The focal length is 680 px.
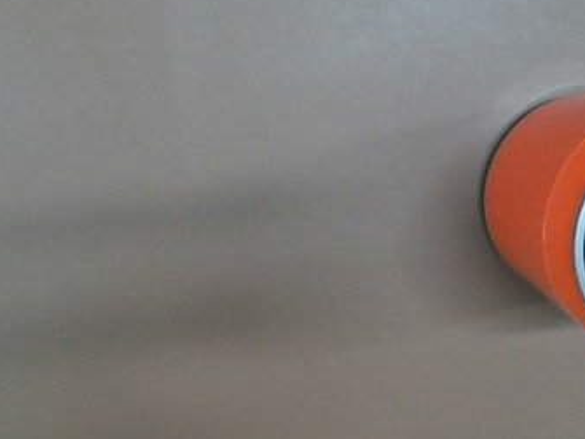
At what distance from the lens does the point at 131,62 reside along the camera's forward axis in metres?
0.591

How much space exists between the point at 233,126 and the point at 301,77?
0.241ft

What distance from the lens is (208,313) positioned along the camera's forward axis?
2.078 feet

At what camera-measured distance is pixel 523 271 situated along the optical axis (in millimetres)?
561

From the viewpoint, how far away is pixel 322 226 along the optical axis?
613 millimetres

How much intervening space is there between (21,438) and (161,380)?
0.155 metres

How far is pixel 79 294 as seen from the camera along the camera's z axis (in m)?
0.634

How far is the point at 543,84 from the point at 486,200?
111 millimetres

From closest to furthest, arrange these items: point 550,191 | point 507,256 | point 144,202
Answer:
point 550,191 → point 507,256 → point 144,202

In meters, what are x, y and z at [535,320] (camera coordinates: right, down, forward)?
(0.226, 0.095, 0.623)

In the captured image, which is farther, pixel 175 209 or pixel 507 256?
pixel 175 209

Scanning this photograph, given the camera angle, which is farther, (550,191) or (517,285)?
(517,285)

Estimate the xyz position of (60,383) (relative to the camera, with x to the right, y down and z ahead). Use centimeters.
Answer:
(-22.4, 15.8, 65.3)

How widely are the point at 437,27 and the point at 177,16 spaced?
0.223 meters

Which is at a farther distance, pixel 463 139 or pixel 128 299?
pixel 128 299

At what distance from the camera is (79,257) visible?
24.71 inches

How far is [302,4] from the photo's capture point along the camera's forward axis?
577 millimetres

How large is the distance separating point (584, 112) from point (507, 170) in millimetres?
80

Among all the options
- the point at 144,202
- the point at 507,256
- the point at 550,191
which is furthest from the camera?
the point at 144,202

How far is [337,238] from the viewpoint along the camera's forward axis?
0.615 m

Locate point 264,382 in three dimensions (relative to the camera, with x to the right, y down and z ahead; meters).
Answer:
(-0.026, 0.155, 0.644)

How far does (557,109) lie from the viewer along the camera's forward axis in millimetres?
535

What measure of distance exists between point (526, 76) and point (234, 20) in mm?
256
